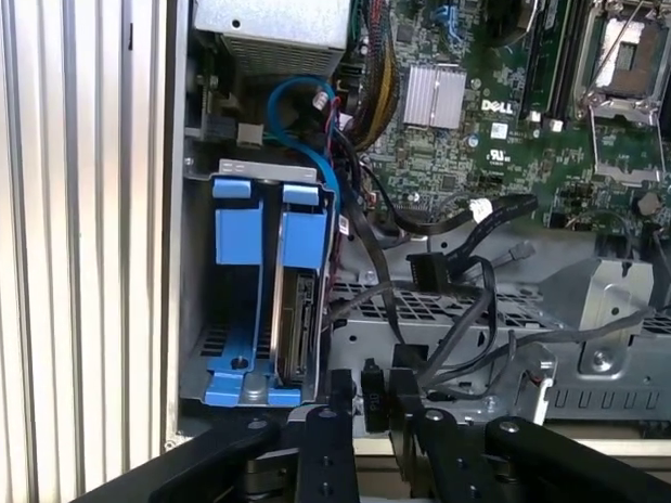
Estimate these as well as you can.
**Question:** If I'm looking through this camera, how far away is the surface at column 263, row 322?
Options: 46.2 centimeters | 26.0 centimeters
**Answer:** 26.0 centimeters

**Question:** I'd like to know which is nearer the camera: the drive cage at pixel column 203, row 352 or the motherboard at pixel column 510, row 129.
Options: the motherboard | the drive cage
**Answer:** the drive cage

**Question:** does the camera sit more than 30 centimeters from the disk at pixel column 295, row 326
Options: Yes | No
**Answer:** No

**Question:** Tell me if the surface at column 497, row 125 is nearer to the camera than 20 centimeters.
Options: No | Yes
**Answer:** No

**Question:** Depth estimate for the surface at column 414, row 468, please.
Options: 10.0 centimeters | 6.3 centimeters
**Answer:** 10.0 centimeters

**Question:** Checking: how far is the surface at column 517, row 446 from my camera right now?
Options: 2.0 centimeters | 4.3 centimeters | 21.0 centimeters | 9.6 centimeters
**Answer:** 9.6 centimeters

